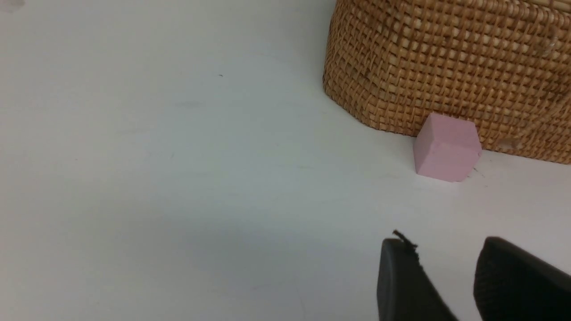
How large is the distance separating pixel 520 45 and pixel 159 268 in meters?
0.276

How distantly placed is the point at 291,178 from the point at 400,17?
13.5 centimetres

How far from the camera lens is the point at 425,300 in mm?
81

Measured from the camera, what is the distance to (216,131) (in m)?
0.305

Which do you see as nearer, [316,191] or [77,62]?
[316,191]

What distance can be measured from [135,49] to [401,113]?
0.241 meters

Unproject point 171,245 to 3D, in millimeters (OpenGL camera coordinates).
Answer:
(-66, -46, -229)

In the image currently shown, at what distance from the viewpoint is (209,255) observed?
0.751ft

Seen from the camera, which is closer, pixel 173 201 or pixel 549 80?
pixel 173 201

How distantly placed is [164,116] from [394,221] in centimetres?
18.5

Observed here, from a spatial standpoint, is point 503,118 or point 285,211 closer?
point 285,211

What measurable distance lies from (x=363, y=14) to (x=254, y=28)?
16.3cm

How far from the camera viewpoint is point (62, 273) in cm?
20.8

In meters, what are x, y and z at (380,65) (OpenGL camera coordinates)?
(0.070, 0.076, -0.304)

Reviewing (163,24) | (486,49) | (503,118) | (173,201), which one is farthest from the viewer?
(163,24)

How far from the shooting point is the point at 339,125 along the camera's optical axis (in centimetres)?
33.6

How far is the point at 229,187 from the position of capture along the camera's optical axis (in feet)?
0.877

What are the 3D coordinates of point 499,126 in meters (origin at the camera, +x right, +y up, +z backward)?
(0.170, 0.031, -0.325)

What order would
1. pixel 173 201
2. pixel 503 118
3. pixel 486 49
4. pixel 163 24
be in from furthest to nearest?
1. pixel 163 24
2. pixel 503 118
3. pixel 486 49
4. pixel 173 201

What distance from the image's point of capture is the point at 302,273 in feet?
0.756

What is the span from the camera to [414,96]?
312mm

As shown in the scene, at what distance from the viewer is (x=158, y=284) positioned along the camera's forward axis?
0.211 m

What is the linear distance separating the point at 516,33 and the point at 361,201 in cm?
15.5
